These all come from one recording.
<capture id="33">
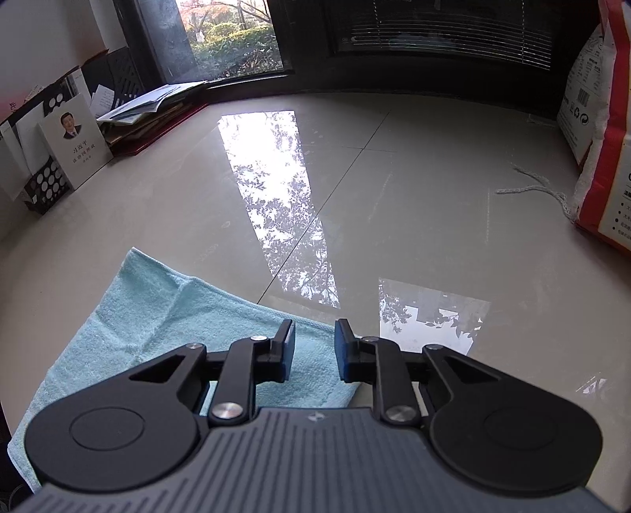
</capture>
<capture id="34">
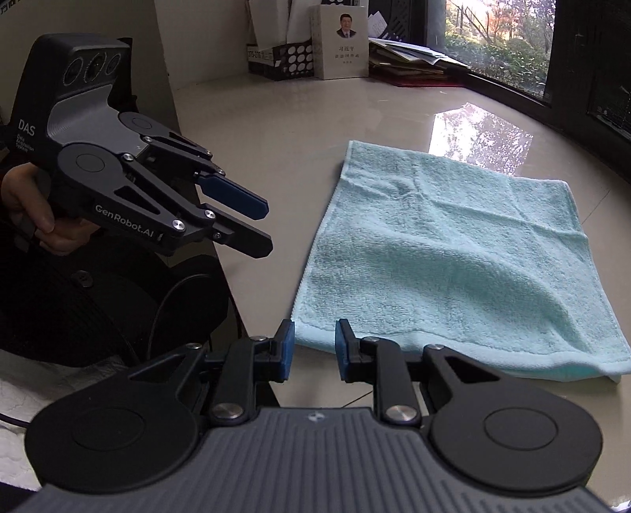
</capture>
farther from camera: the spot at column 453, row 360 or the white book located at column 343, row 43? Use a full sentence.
As for the spot at column 453, row 360 and the white book located at column 343, row 43, the farther away is the white book located at column 343, row 43.
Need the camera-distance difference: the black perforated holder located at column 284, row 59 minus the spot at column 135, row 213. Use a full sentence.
The difference in camera distance, the black perforated holder located at column 284, row 59 minus the spot at column 135, row 213, is 0.583 m.
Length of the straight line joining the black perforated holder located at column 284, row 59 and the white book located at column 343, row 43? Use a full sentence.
As the crow flies, the black perforated holder located at column 284, row 59 to the white book located at column 343, row 43 is 0.173 m.
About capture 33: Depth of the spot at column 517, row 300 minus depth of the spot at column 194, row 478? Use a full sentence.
The front-to-back separation from the spot at column 194, row 478 back to the spot at column 517, row 300 is 0.158 m.
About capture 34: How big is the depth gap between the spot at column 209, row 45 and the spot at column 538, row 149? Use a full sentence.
With the spot at column 538, row 149 set to zero depth, the spot at column 209, row 45 sits at 0.330 m.
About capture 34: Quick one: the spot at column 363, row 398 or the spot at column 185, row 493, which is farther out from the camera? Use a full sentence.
From the camera's viewpoint, the farther of the spot at column 185, row 493 and the spot at column 363, row 398 is the spot at column 363, row 398.
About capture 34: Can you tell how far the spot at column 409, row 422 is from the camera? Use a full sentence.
Relative to the camera, the spot at column 409, row 422 sits at a depth of 0.052 m.
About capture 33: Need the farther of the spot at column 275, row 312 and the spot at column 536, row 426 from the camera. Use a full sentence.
Measured from the camera, the farther of the spot at column 275, row 312 and the spot at column 536, row 426 is the spot at column 275, row 312.
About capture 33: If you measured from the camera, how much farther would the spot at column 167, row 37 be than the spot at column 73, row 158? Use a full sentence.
The difference in camera distance, the spot at column 167, row 37 minus the spot at column 73, row 158, is 0.119 m.
